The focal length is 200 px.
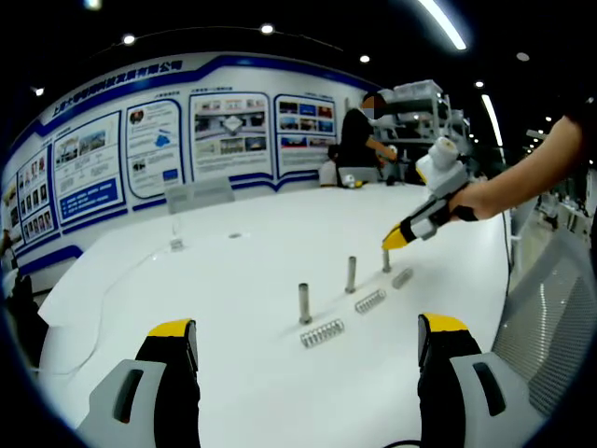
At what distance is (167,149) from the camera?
159.7 centimetres

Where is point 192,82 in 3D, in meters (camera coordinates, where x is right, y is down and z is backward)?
(-1.236, -1.619, -1.482)

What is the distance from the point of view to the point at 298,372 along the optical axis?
0.162 m

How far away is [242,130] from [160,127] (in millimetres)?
959

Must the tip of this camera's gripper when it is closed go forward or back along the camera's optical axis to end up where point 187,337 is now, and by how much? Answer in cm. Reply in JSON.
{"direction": "back", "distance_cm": 4.1}

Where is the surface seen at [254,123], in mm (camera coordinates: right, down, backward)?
(-580, -1218, -2019)

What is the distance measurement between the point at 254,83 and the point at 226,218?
2.053 metres

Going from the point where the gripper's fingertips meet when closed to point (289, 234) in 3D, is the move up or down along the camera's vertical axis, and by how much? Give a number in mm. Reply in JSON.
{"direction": "up", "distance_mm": 42}

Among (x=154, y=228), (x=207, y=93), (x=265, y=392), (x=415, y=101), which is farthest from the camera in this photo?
(x=415, y=101)

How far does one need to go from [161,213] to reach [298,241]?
199.6 cm

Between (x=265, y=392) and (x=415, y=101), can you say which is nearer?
(x=265, y=392)

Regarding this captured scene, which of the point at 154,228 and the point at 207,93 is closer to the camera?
the point at 154,228

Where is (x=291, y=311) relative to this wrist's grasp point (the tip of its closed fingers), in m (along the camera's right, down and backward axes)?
(-0.021, 0.055, -0.140)

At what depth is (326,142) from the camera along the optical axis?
2.564 m

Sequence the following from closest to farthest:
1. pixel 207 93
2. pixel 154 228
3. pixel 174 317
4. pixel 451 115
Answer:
pixel 174 317, pixel 154 228, pixel 207 93, pixel 451 115

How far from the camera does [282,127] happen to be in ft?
7.233

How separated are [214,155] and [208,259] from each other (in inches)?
74.34

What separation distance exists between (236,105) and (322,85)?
1287 mm

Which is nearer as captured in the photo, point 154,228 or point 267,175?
point 154,228

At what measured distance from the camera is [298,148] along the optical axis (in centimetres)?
239.4

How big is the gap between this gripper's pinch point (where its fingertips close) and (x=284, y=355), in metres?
0.109

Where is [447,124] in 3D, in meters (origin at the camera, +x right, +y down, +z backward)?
(2.058, -1.496, -1.997)

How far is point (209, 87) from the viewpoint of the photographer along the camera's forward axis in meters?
1.606

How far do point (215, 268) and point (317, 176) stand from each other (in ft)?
8.053

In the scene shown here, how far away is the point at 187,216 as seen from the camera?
2.759 feet

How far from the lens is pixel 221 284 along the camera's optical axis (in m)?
0.319

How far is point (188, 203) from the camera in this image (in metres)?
0.980
